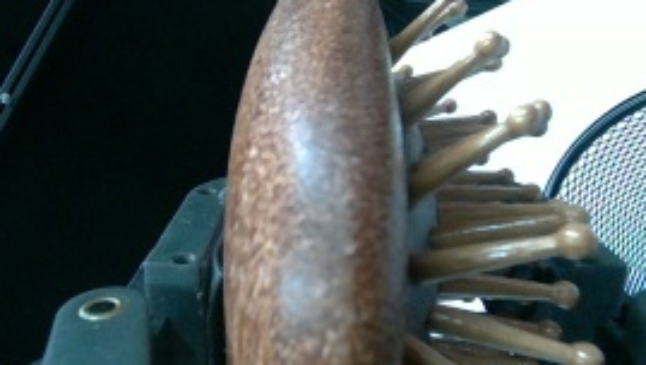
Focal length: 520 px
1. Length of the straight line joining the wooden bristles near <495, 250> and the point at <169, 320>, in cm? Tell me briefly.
Somewhere around 4.9cm.
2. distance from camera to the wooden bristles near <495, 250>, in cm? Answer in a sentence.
The wooden bristles near <495, 250> sit about 7.4cm away.
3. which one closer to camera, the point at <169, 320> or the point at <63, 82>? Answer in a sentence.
The nearer one is the point at <169, 320>.
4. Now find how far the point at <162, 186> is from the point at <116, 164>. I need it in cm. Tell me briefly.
Close to 11.8cm.
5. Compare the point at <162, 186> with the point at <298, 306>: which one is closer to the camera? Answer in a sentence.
The closer one is the point at <298, 306>.
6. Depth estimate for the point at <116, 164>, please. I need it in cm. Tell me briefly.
119.5cm or so.
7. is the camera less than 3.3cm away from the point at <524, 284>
No.
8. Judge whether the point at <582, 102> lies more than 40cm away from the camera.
No.
